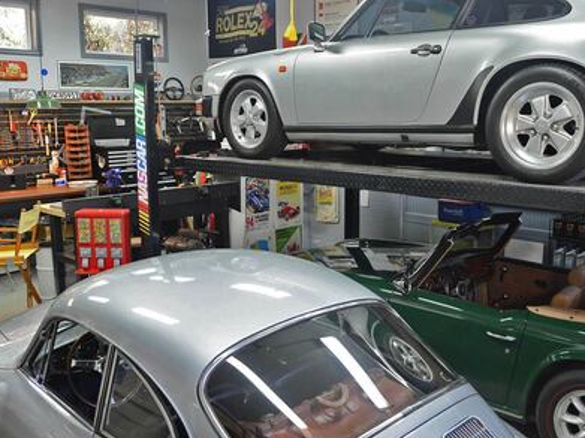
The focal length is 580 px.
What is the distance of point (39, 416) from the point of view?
2007 millimetres

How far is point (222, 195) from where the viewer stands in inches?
235

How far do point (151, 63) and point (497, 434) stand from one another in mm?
2983

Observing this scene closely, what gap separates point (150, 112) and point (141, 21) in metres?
6.29

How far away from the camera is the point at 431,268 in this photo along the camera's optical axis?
336 cm

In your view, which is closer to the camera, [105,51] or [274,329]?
[274,329]

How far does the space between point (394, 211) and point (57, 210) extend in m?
4.04

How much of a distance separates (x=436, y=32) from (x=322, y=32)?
0.67 m

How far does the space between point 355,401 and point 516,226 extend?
2.46m

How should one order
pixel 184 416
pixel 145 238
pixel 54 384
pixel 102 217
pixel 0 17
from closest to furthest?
pixel 184 416 < pixel 54 384 < pixel 145 238 < pixel 102 217 < pixel 0 17

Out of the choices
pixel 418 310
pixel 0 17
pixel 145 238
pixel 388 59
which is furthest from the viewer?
pixel 0 17

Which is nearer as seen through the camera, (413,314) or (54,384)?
(54,384)

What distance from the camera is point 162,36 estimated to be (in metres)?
9.55

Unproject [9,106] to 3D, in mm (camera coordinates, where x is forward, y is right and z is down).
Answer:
(7845, -3713, -1485)

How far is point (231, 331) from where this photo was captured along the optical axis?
1702 mm

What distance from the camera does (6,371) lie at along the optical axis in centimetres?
228

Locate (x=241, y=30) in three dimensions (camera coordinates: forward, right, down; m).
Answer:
(9.08, -0.79, -2.97)

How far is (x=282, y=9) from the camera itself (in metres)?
8.46

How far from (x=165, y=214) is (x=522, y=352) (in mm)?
3518

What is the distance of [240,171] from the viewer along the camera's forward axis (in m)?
3.60

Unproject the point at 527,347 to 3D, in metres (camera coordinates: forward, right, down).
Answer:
(2.96, 1.22, 0.67)

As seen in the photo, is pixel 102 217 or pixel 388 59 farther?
pixel 102 217

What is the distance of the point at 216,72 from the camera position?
3.77 metres
